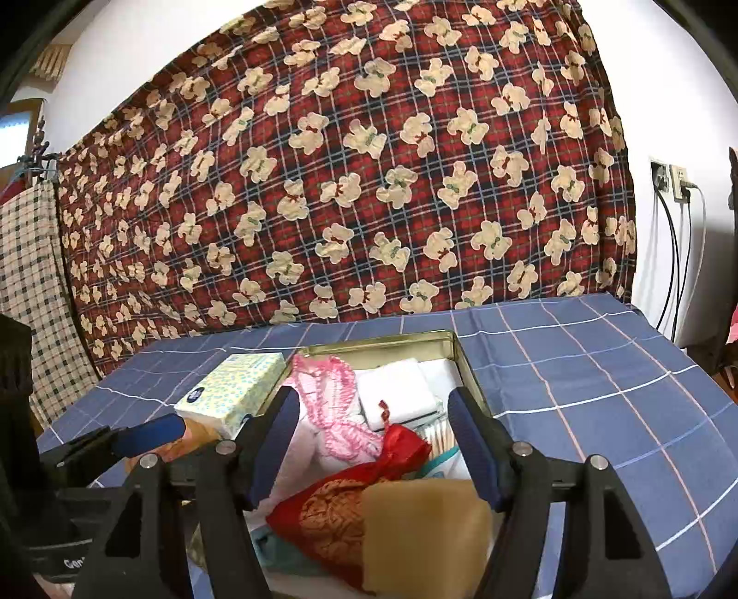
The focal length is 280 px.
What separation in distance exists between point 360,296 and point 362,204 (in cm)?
17.2

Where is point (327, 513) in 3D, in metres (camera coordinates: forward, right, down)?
(0.134, -0.026, 0.114)

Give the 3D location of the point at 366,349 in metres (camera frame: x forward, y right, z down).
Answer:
(0.350, -0.007, 0.040)

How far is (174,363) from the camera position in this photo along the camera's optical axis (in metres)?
0.487

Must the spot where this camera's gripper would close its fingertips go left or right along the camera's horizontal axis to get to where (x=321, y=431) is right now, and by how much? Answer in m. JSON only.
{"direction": "left", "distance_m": 0.039}

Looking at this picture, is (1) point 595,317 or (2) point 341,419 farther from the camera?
(1) point 595,317

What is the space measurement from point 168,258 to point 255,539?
628 mm

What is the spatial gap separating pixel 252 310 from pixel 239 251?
0.422 feet

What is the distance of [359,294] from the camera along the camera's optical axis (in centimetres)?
53.4

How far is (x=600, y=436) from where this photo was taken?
0.180 meters

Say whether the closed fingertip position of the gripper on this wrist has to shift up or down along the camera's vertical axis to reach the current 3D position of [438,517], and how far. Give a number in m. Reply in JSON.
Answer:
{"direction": "down", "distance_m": 0.049}

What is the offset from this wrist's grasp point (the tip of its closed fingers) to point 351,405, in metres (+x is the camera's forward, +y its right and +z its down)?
(0.079, -0.017, 0.030)

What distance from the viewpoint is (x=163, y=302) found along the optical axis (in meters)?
0.585

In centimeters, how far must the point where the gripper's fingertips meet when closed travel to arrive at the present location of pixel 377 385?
9.2

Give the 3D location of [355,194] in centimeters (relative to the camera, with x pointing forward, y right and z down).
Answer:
(45.0, -2.9, -20.9)

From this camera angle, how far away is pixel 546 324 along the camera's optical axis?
392 mm

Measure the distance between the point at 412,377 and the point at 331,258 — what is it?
1.095 feet

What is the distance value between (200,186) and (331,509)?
0.584 meters

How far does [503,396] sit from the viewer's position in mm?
272

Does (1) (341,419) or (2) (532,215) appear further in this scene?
(2) (532,215)

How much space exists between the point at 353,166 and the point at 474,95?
0.848 ft

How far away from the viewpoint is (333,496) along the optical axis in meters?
0.147

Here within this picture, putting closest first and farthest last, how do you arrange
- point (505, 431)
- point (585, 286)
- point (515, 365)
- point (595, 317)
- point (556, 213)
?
point (505, 431), point (515, 365), point (595, 317), point (556, 213), point (585, 286)

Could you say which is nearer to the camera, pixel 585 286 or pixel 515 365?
pixel 515 365

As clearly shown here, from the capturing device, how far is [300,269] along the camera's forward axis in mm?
514

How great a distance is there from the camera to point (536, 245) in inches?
17.49

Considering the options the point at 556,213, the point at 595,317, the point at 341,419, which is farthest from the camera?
the point at 556,213
